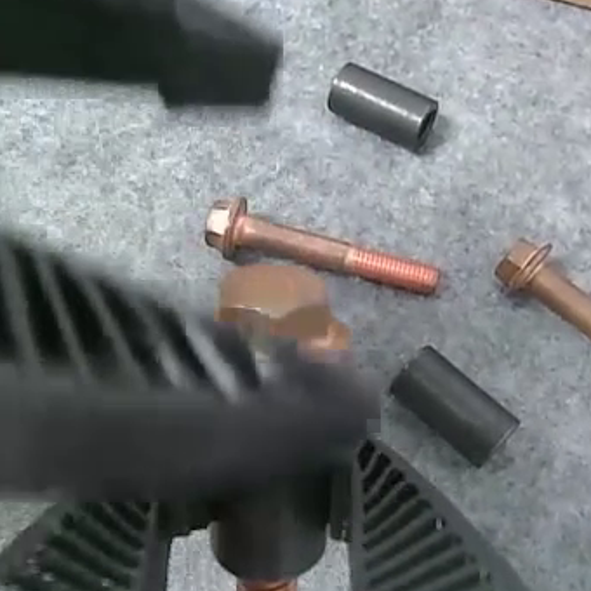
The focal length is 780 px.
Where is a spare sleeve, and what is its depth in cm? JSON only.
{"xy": [454, 404], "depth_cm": 21.8}
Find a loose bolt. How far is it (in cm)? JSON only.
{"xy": [324, 252], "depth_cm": 24.5}
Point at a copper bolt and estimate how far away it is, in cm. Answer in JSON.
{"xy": [280, 313], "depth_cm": 9.3}
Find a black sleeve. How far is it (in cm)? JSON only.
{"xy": [273, 537], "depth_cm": 11.7}
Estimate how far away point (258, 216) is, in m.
0.251
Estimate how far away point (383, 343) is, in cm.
24.3
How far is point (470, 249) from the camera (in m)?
0.255
